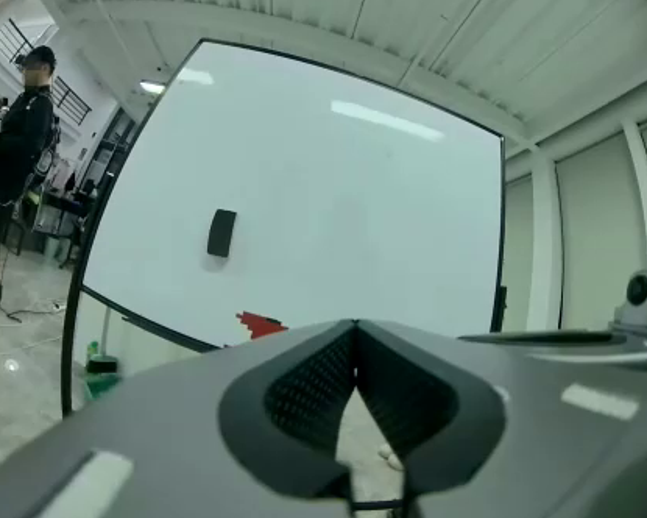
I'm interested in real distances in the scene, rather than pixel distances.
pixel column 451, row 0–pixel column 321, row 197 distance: 62.9 inches
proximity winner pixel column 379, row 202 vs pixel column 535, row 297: pixel column 379, row 202
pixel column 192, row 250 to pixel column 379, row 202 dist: 18.3 inches
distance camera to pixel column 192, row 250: 20.8 inches
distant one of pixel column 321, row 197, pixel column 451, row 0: pixel column 451, row 0
